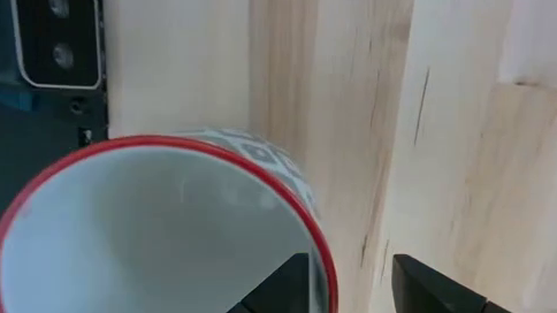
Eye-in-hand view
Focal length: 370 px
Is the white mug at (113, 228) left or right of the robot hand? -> left
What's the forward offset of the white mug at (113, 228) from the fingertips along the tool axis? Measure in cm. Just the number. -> 1.7
